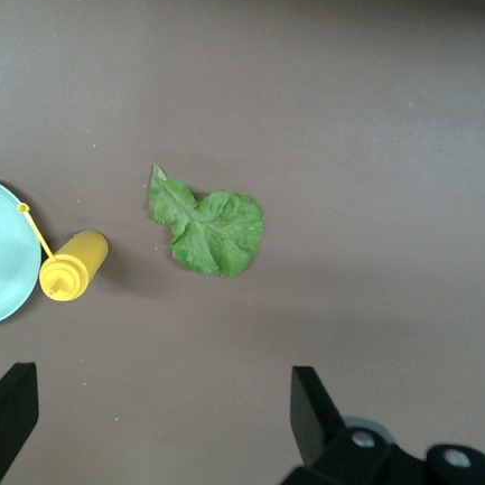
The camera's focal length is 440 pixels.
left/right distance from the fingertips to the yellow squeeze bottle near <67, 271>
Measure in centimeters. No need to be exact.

11cm left

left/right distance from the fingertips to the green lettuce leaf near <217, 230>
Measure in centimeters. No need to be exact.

4cm right

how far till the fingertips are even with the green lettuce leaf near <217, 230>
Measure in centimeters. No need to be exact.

40cm

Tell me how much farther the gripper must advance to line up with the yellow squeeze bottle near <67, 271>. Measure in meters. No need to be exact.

0.24m

